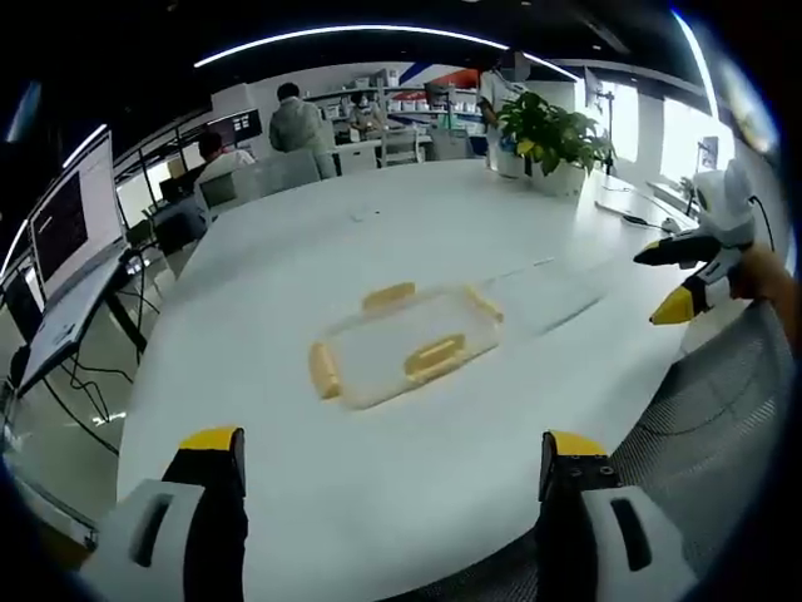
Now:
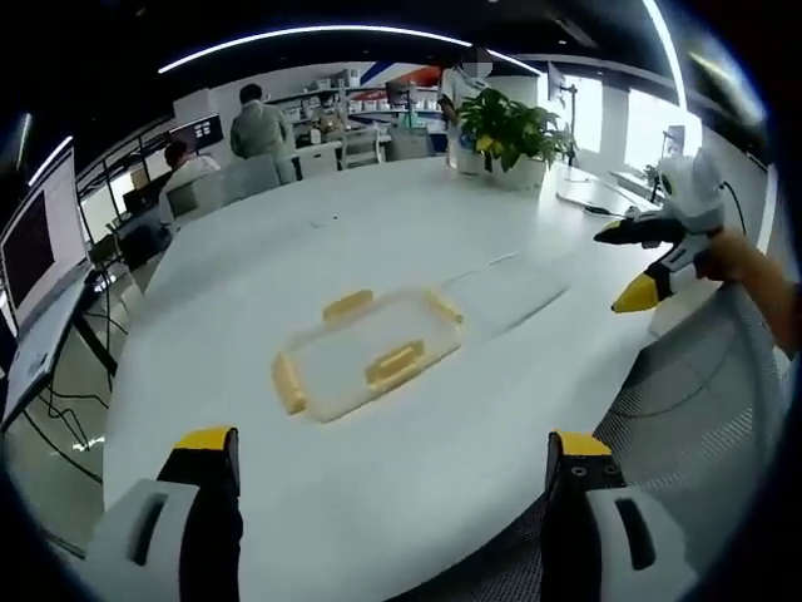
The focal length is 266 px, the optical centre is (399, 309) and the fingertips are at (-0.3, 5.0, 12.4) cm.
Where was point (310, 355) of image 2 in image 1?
[347, 342]
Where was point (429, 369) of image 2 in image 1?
[467, 364]
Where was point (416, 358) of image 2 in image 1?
[456, 351]
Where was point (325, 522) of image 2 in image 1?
[345, 511]
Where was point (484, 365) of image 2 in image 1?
[521, 365]
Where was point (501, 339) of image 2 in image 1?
[540, 340]
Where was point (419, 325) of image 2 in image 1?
[459, 320]
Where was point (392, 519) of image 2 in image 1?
[414, 514]
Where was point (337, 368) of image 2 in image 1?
[375, 356]
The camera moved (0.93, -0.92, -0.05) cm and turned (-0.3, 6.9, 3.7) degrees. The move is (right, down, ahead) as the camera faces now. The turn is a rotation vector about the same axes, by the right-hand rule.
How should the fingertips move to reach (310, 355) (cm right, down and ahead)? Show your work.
In image 1: (347, 342)
Lens distortion: small
Without the rotation = (347, 342) rotated by (0.3, -6.9, -3.7) degrees = (315, 346)
Disparity in y = 346 − 355 = -9 px, too small to triangulate
Estimated depth ≈ 26.7 cm
Right of the camera ≈ -9.5 cm
Down from the camera ≈ 4.9 cm
From the fingertips = (right, down, depth) − fingertips = (-9.5, 4.9, 26.7) − (-0.3, 5.0, 12.4) = (-9.2, -0.1, 14.3) cm
Would closing now pinch that exact spot? no
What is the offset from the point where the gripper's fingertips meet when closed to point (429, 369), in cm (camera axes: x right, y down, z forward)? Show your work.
In image 1: (467, 364)
Lens distortion: too large to triangulate
Estimated depth ≈ 24.9 cm
Right of the camera ≈ 2.8 cm
Down from the camera ≈ 5.8 cm
From the fingertips = (right, down, depth) − fingertips = (2.8, 5.8, 24.9) − (-0.3, 5.0, 12.4) = (3.1, 0.8, 12.5) cm
Would closing now pinch that exact spot? no
